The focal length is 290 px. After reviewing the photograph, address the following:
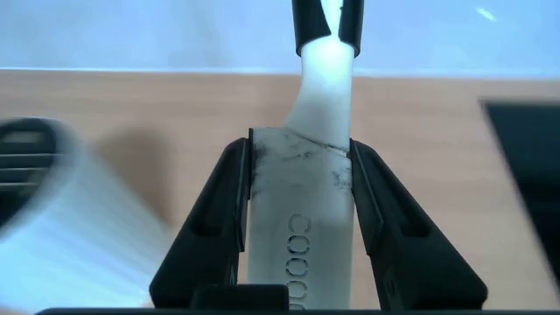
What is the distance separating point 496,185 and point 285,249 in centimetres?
43.7

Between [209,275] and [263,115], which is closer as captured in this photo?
[209,275]

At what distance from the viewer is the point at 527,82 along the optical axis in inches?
19.86

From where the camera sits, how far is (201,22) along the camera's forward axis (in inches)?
21.29

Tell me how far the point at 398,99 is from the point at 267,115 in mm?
244

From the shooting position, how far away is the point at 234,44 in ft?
1.85

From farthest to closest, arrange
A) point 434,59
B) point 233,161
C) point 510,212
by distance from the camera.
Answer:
point 434,59, point 510,212, point 233,161

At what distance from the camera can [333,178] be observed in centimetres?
11.6

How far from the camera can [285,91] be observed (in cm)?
55.3

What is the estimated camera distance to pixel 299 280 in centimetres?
11.1

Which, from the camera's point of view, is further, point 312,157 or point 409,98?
point 409,98

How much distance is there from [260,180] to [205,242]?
0.04 m

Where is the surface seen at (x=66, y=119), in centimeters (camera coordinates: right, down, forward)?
(-42.9, -7.6, 57.8)

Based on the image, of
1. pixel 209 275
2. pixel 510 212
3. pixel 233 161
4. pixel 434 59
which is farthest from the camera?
pixel 434 59

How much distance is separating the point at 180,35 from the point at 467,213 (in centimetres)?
58.9

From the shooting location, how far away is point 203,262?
7.2 centimetres

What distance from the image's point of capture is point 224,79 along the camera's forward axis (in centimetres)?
60.4

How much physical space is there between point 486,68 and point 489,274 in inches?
14.38

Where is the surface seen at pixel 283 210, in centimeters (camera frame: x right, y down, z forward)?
(0.2, 2.2, 11.5)

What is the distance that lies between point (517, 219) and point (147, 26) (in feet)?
2.30

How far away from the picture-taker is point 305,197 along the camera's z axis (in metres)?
0.12

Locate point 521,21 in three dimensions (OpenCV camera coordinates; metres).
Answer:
(0.385, -0.215, 0.451)

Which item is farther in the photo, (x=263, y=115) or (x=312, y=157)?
(x=263, y=115)
